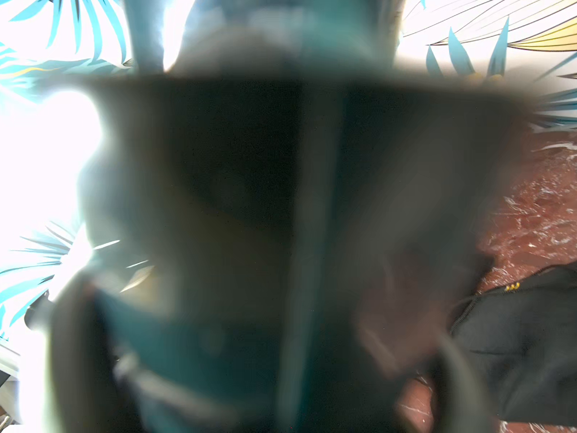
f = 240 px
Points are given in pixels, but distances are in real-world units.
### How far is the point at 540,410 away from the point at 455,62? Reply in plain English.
Straight line: 545 mm.

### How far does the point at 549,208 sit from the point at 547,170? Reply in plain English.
Close to 77 mm.

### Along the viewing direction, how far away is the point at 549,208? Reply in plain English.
Close to 423 mm.

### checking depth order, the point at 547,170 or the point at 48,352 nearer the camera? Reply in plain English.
The point at 48,352 is nearer the lens.

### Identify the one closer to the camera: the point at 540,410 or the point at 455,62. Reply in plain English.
That would be the point at 540,410.

